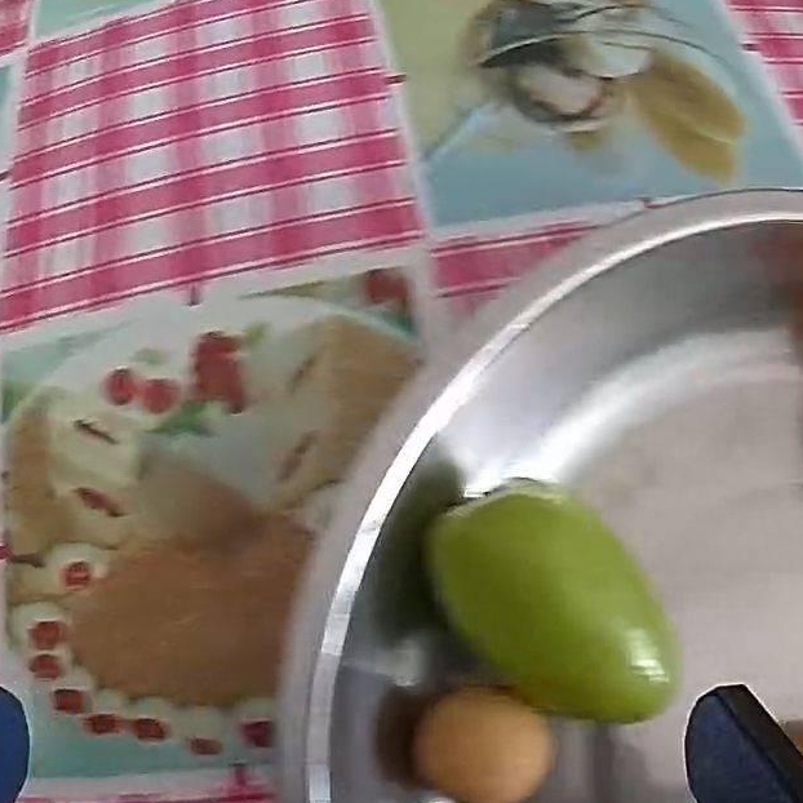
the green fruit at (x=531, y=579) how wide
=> 3.3 centimeters
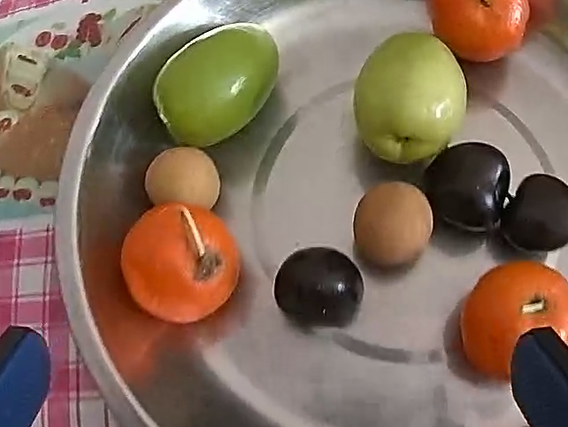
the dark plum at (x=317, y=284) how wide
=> 2.7 centimeters
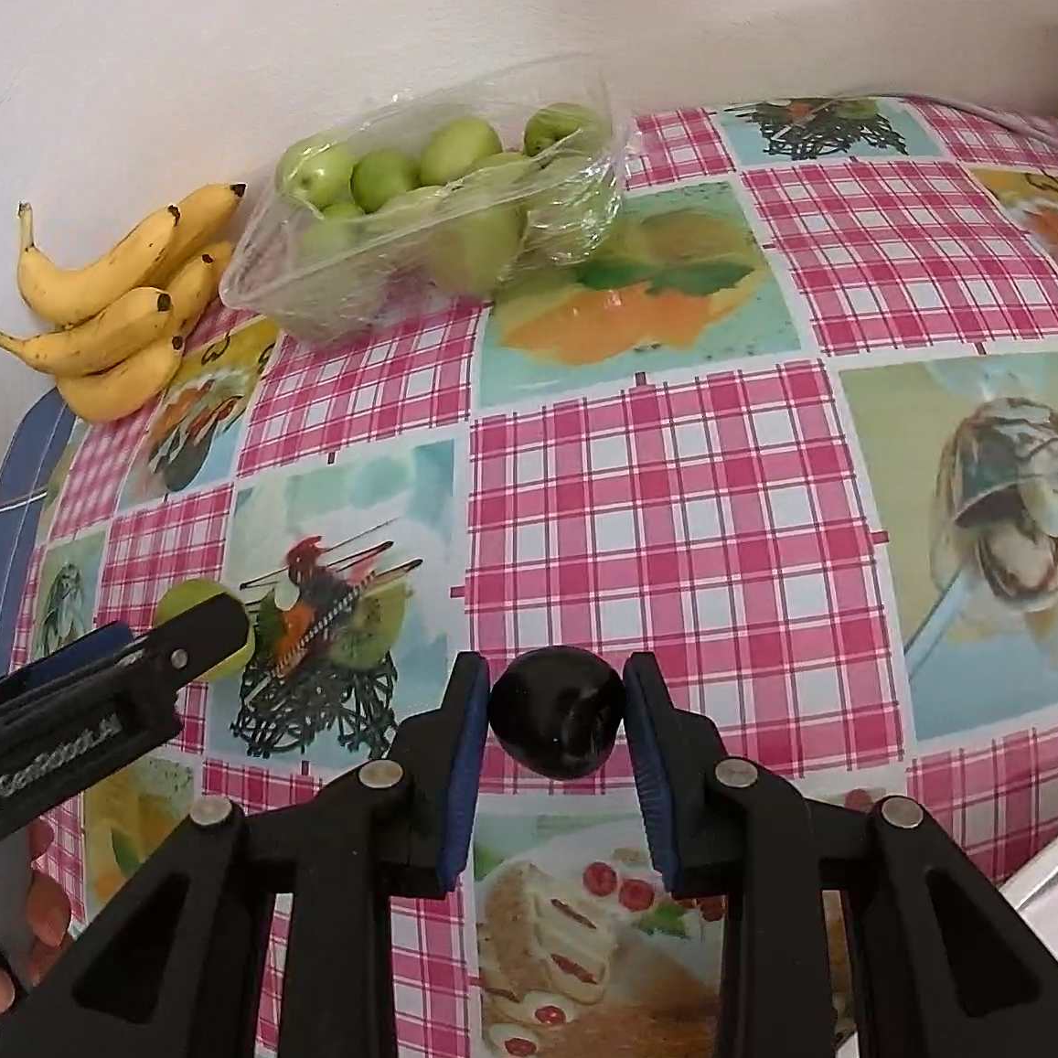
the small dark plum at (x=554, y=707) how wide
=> 2.7 centimeters
